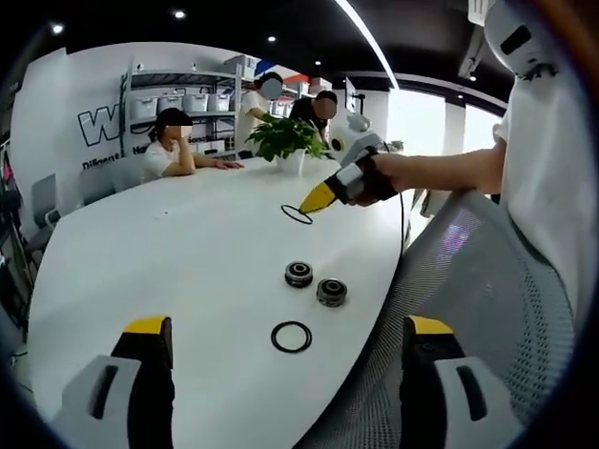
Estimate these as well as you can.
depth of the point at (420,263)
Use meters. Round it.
0.29 meters
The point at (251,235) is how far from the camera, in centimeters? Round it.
42 centimeters
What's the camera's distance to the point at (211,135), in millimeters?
2686 millimeters
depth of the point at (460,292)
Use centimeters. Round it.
16 centimeters
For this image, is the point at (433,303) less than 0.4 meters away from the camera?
Yes
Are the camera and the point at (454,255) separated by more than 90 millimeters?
Yes
